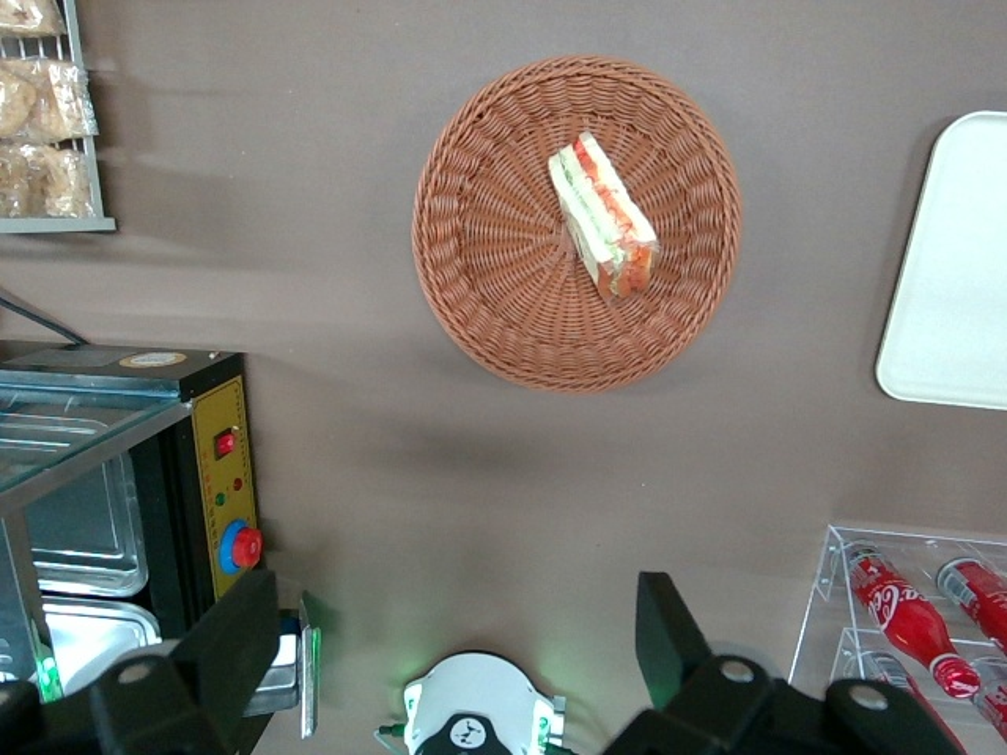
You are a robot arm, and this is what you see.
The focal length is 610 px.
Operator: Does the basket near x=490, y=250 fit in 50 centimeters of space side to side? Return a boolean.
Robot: True
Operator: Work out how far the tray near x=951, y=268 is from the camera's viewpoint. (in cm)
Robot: Maybe 57.3 centimeters.
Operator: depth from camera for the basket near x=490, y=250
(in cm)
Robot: Estimated at 60.2 centimeters.
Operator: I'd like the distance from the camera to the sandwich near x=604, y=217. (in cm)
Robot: 48.8 centimeters, roughly.
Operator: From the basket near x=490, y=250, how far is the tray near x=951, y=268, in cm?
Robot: About 43.8 centimeters, straight-line.
